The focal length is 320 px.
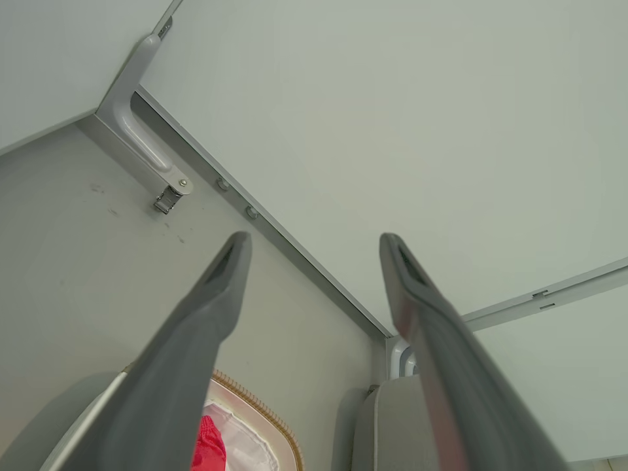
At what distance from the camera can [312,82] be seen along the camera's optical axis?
564mm

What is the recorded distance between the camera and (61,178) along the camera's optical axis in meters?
0.505

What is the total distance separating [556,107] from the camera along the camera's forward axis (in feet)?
1.687

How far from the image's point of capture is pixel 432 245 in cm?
74.3

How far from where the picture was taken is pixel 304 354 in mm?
768

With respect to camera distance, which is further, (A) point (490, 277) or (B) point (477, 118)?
(A) point (490, 277)

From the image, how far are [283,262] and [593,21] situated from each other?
2.461 ft

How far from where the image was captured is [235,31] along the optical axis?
1.745 feet

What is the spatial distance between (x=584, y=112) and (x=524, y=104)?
9.6cm

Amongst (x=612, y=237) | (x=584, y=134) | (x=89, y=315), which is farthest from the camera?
(x=612, y=237)

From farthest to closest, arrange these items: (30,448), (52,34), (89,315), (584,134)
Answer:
1. (584,134)
2. (89,315)
3. (30,448)
4. (52,34)

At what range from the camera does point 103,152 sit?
23.05 inches

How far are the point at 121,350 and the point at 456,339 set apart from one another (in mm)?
531

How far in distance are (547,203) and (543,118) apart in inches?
7.23

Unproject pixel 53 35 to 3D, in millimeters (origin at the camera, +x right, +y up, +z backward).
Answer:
(-262, 201, -293)

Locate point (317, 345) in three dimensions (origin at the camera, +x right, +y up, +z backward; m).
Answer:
(0.010, -0.278, -0.818)

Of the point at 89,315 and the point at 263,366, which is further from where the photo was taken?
the point at 263,366

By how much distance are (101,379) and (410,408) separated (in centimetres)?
54.6

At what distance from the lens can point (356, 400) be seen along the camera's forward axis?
837 millimetres

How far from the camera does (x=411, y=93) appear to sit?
54.7 cm

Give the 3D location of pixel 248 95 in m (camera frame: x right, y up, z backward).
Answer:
(-0.124, 0.270, -0.598)

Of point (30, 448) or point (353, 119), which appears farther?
point (353, 119)

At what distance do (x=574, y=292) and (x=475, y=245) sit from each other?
11.29 inches
